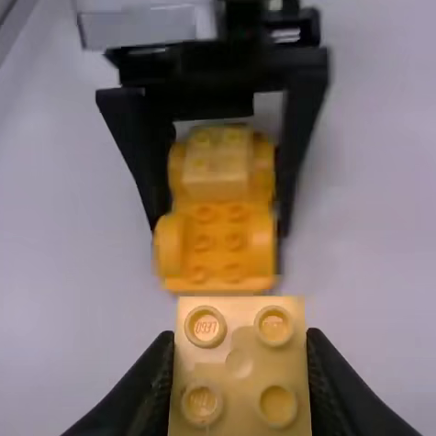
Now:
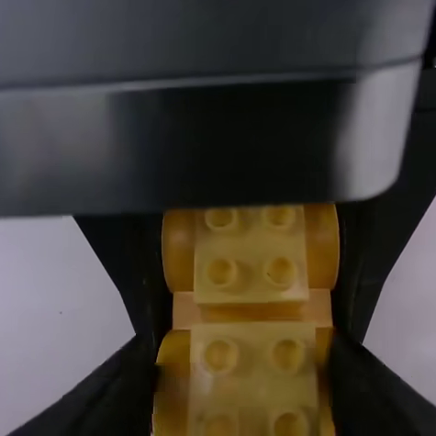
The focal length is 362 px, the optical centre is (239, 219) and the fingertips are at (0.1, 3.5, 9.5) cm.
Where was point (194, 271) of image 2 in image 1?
[184, 169]
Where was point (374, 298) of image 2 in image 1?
[288, 188]
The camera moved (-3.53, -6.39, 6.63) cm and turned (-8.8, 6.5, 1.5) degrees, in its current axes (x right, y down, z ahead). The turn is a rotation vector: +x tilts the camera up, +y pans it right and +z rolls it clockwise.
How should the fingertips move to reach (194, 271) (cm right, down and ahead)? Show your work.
In image 1: (184, 169)
Lens distortion: small
Without the rotation = (184, 169) rotated by (8.8, -6.5, -1.5) degrees = (136, 111)
Shift in y = 111 - 271 = -160 px
Pixels from centre = 111 - 219 = -108 px
Depth = (focal length * move down - pixels from centre * move ahead) / shift = (362 * (-6.39) - (-108) * 6.63) / (-160) = (-2313.18 - (-716.04)) / (-160) = -1597.14 / (-160) = 10.0 cm
Right of the camera = (x - centre x) * depth / focal length = (194 - 239) * 10.0 / 362 = -1.2 cm
Down from the camera = (y - centre y) * depth / focal length = (271 - 219) * 10.0 / 362 = 1.4 cm
From the fingertips = (right, down, depth) - fingertips = (-1.2, 1.4, 10.0) - (0.1, 3.5, 9.5) = (-1.3, -2.1, 0.5) cm
Between the fingers? maybe
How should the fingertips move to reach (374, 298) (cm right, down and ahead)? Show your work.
In image 1: (288, 188)
Lens distortion: small
Without the rotation = (288, 188) rotated by (8.8, -6.5, -1.5) degrees = (246, 131)
Shift in y = 131 - 298 = -167 px
Pixels from centre = 131 - 219 = -88 px
Depth = (focal length * move down - pixels from centre * move ahead) / shift = (362 * (-6.39) - (-88) * 6.63) / (-167) = (-2313.18 - (-583.44)) / (-167) = -1729.74 / (-167) = 10.4 cm
Right of the camera = (x - centre x) * depth / focal length = (374 - 239) * 10.4 / 362 = 3.9 cm
Down from the camera = (y - centre y) * depth / focal length = (298 - 219) * 10.4 / 362 = 2.3 cm
From the fingertips = (right, down, depth) - fingertips = (3.9, 2.3, 10.4) - (0.1, 3.5, 9.5) = (3.8, -1.2, 0.9) cm
Between the fingers? maybe
